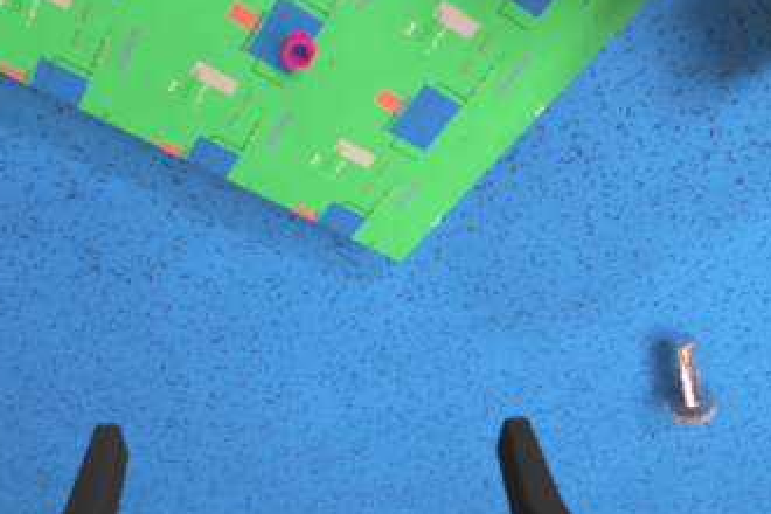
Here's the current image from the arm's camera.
**Question:** Relative to the gripper, how far over to the left or right is the bolt?
**Answer:** Right by 0.204 m.

**Question:** Find: distance between gripper tips and the nut.
**Answer:** 0.154 m.

**Question:** Is the spot at pixel [685, 3] within a radius of 0.095 m around the gripper fingertips? Reply YES or NO.
**Answer:** NO.

**Question:** Distance, please: fingertips to the spot at pixel [681, 255].
**Answer:** 0.274 m.

**Question:** What's the approach-axis offset to the bolt from the fingertips?
**Answer:** 0.167 m.

